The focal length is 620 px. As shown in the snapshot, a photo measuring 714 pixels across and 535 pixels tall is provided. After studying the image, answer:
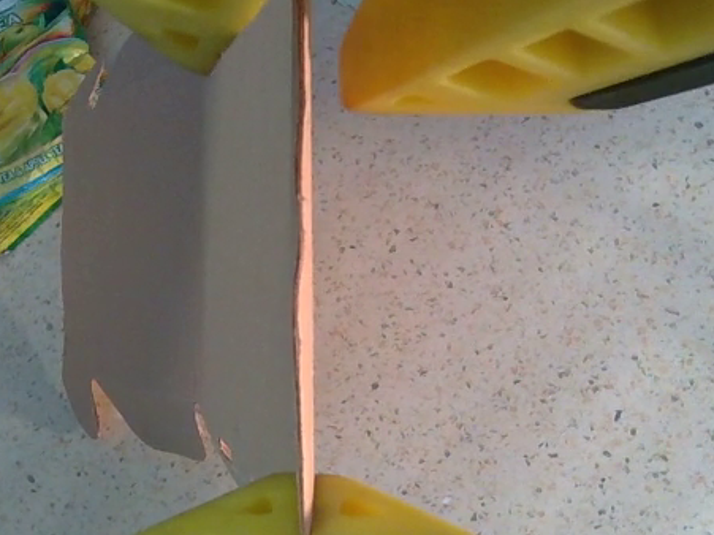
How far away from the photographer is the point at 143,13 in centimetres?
6.7

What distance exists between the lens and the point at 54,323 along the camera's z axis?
1.125 feet

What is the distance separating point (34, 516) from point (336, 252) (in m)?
0.22

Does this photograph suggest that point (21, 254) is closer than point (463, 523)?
No

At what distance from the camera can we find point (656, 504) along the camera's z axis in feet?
0.90

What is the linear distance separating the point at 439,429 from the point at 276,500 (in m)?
0.23

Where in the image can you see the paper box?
[189, 255]

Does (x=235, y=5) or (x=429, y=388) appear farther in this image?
(x=429, y=388)

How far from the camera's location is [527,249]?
0.31m

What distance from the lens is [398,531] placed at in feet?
0.24

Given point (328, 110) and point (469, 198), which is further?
point (328, 110)

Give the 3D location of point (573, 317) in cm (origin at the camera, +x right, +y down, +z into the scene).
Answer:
(10.2, 2.4, 30.2)

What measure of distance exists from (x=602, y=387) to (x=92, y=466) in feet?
0.85

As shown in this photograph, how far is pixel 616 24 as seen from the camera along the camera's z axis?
6.3 centimetres

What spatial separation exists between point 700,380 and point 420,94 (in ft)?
0.84

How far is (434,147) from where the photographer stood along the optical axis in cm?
33.6

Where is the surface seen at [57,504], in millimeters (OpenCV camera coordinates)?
(-161, 127, 313)

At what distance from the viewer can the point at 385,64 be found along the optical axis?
0.09 meters
